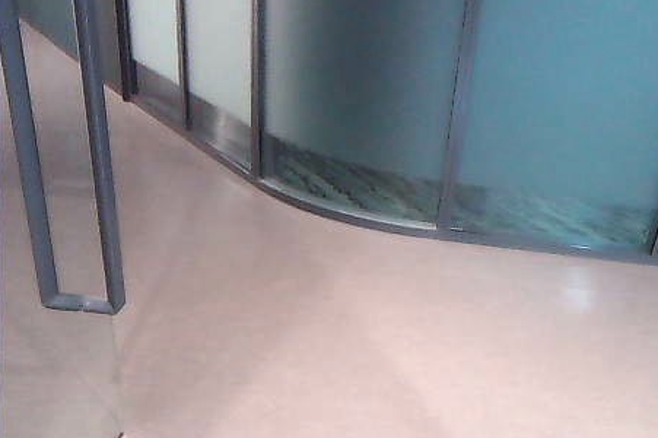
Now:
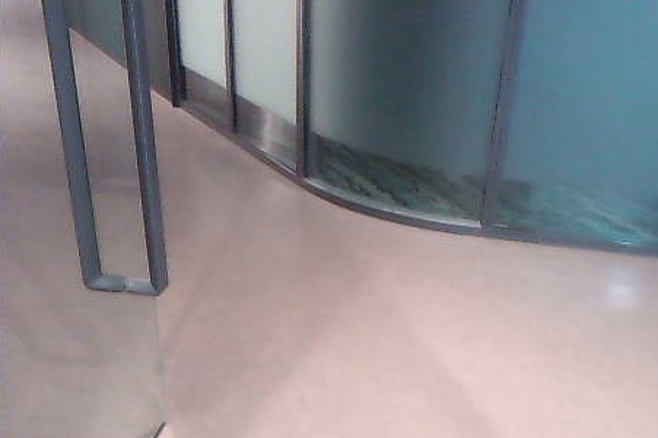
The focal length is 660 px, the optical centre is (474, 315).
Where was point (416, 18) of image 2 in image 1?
[371, 23]
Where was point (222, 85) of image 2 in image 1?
[175, 82]
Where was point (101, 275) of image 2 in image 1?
[58, 294]
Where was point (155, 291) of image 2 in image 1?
[113, 310]
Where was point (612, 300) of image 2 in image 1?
[563, 302]
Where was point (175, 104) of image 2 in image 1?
[126, 98]
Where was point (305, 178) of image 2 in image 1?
[261, 179]
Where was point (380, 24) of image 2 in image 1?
[335, 27]
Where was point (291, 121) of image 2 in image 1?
[245, 121]
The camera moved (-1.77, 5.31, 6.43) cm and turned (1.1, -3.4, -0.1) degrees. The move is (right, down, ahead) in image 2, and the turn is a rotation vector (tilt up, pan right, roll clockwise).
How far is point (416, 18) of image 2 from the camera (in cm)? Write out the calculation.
Match in image 1: (371, 23)
Lens distortion: small
Without the rotation = (371, 23) rotated by (-1.1, 3.4, 0.1) degrees = (412, 40)
Disparity in y = 40 - 18 = 22 px
Pixels from centre = 40 - 315 = -275 px
Depth = (focal length · move down - pixels from centre · move ahead) / disparity = (660 · 5.31 - (-275) · 6.43) / 22 = (3504.6 - (-1768.25)) / 22 = 5272.85 / 22 = 239.7 cm
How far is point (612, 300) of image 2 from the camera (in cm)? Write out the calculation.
Match in image 1: (563, 302)
Lens distortion: small
Without the rotation = (563, 302) rotated by (-1.1, 3.4, 0.1) degrees = (603, 315)
Disparity in y = 315 - 300 = 15 px
Pixels from centre = 315 - 315 = 0 px
Depth = (focal length · move down - pixels from centre · move ahead) / disparity = (660 · 5.31 - 0 · 6.43) / 15 = (3504.6 - 0) / 15 = 3504.6 / 15 = 233.6 cm
